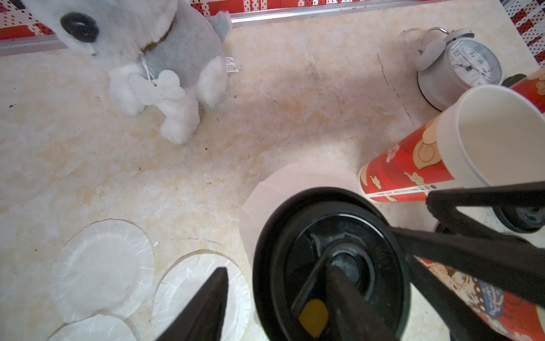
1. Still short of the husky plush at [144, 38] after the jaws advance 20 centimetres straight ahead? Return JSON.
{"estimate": false}
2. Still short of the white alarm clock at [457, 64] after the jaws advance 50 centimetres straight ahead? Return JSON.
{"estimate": false}
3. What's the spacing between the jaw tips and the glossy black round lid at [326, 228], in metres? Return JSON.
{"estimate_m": 0.034}
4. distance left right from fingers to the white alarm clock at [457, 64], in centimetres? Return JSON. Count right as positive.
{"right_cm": 30.3}
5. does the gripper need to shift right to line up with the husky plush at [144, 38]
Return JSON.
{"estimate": false}
